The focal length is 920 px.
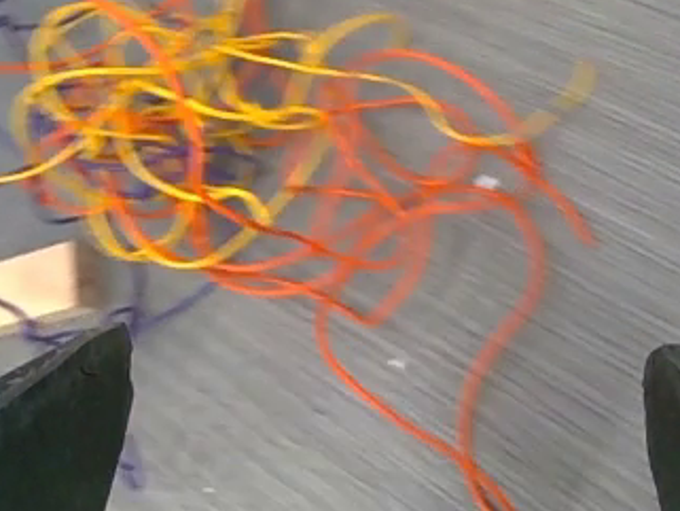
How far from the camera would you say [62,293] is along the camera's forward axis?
329 mm

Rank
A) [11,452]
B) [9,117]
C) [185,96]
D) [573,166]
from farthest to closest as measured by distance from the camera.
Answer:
[9,117] > [185,96] > [573,166] > [11,452]

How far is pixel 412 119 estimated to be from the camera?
0.296 m

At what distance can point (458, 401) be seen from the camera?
0.273m

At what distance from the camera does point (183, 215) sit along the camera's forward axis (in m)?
0.326

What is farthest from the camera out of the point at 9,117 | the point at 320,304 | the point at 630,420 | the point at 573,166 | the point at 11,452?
the point at 9,117

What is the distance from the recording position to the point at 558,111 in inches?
10.85

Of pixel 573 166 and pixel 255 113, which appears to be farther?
pixel 255 113

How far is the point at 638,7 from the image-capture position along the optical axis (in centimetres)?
27.0

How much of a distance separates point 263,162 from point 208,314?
0.055m

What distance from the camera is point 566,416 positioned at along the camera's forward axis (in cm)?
25.8

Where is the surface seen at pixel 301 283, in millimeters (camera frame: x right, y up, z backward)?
(-12, -9, -303)

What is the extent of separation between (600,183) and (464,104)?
0.051 m

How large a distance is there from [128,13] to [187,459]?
0.547 feet

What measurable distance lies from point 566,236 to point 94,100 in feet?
0.598

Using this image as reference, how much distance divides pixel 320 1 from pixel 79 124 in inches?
4.06

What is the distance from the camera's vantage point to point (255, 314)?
1.009 feet

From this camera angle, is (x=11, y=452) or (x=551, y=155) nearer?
(x=11, y=452)

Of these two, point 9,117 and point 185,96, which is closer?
point 185,96

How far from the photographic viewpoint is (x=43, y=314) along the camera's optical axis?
0.332 meters

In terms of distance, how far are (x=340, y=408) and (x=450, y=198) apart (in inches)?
2.92

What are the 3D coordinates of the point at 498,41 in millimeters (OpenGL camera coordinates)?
(51, 68, -288)

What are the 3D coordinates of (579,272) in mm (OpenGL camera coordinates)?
(70, -5, -264)
